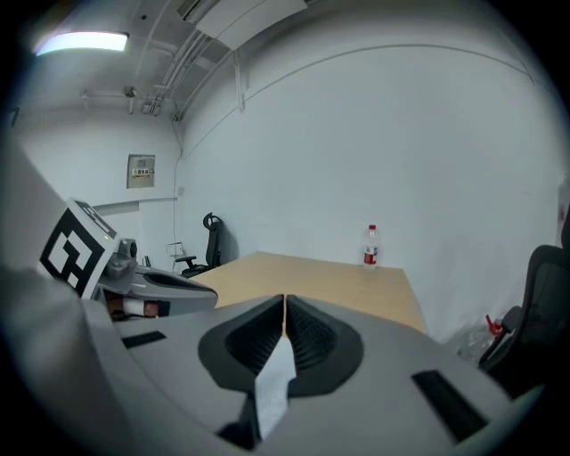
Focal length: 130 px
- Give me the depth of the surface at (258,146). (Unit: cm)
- roughly 93.6 cm
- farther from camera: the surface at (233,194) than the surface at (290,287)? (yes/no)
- yes
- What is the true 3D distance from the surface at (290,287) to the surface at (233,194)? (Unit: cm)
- roughly 97.3 cm
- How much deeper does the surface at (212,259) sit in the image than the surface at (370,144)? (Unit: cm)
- roughly 55.8 cm
